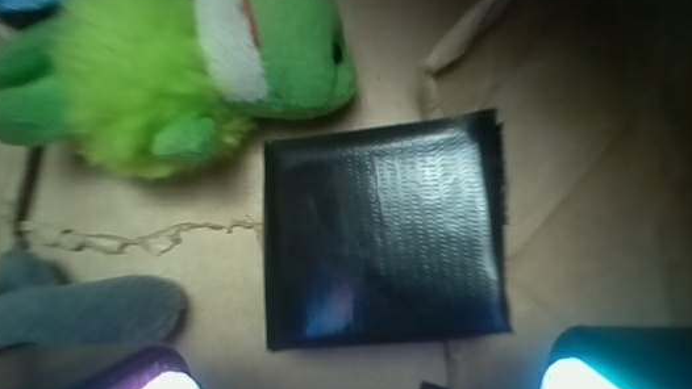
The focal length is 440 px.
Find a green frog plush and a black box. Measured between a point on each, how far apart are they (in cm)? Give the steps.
Green frog plush: at (173, 55), depth ~ 8.1 cm
Black box: at (383, 228), depth ~ 8.0 cm
Gap across the image ~ 5.2 cm
Depth gap = 8.1 - 8.0 = 0.1 cm
Distance = sqrt(gap across the image**2 + depth gap**2) = sqrt(5.2**2 + 0.1**2) = 5.2 cm
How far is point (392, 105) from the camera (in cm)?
10.6
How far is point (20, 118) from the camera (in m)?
0.08
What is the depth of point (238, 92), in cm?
8.6
